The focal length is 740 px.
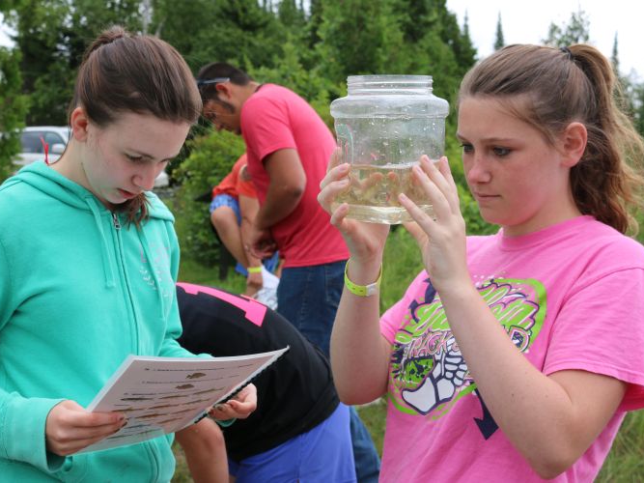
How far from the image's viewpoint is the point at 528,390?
154 cm

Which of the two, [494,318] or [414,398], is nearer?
[494,318]

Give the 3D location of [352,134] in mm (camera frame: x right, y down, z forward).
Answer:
(80, -278, 1930)

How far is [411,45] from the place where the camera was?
56.1 ft

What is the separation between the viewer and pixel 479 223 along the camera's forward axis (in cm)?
826

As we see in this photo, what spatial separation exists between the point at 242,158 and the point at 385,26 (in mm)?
7882

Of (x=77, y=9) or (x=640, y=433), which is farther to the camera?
(x=77, y=9)

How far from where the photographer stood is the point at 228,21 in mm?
33091

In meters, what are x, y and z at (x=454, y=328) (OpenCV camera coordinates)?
(0.29, 0.19, 1.62)

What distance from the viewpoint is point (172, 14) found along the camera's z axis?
35.1 meters

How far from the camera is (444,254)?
1.62 meters

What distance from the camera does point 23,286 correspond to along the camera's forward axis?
179cm

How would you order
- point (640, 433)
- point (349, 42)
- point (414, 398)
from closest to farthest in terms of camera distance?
point (414, 398)
point (640, 433)
point (349, 42)

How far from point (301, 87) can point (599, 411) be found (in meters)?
9.69

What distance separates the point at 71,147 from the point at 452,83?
46.4 feet

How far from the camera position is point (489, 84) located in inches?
71.7

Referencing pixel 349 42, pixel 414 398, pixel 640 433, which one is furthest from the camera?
pixel 349 42

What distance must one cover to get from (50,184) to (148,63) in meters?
0.41

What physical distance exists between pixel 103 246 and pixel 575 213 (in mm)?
1231

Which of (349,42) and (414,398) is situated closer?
(414,398)

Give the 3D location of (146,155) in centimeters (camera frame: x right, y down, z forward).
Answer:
(-46, -23, 194)

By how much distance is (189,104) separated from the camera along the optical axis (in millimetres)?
1996

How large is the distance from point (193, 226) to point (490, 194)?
8807mm
